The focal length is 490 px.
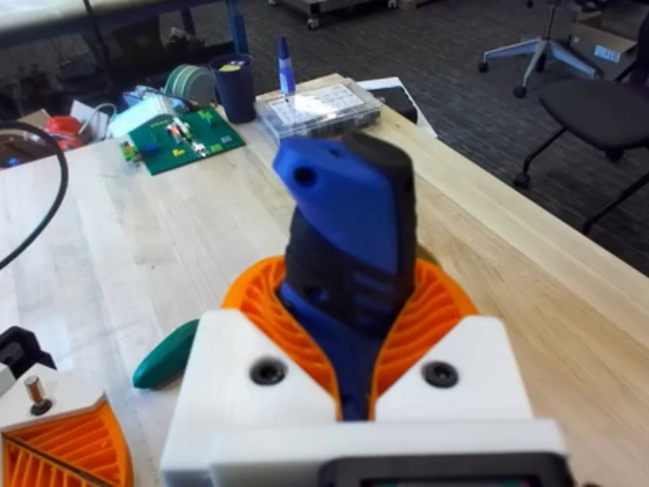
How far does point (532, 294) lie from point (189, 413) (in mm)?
516

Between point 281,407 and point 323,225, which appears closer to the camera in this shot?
point 281,407

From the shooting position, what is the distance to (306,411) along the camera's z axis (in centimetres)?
12.7

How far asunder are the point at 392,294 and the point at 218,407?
6.8cm

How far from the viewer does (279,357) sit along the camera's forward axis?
142mm

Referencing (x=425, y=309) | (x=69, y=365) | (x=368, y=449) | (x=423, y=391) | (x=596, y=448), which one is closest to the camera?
(x=368, y=449)

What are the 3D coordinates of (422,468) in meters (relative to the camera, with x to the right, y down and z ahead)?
(0.020, 0.047, 0.103)

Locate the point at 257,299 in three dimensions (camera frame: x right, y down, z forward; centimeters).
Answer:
(-2.3, 1.9, 16.9)

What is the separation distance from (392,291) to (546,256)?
1.660ft

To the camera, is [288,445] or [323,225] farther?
[323,225]

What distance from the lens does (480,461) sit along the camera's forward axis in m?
0.105

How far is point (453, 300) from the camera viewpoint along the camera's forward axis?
0.166 meters

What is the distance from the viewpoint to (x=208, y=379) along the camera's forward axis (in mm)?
135

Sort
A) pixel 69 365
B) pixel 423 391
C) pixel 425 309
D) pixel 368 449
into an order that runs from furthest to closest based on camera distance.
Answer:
pixel 69 365 → pixel 425 309 → pixel 423 391 → pixel 368 449

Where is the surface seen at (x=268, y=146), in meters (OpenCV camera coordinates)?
(-0.099, -0.172, 0.878)

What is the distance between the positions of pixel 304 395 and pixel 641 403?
1.504 ft

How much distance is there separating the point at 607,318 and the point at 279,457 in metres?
0.529

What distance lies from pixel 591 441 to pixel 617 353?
0.107 m

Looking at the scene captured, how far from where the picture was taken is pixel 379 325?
171 millimetres

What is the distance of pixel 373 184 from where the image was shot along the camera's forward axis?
0.148m

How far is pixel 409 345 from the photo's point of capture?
0.503 feet

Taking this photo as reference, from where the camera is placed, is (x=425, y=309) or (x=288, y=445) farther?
(x=425, y=309)

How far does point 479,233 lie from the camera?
25.44 inches
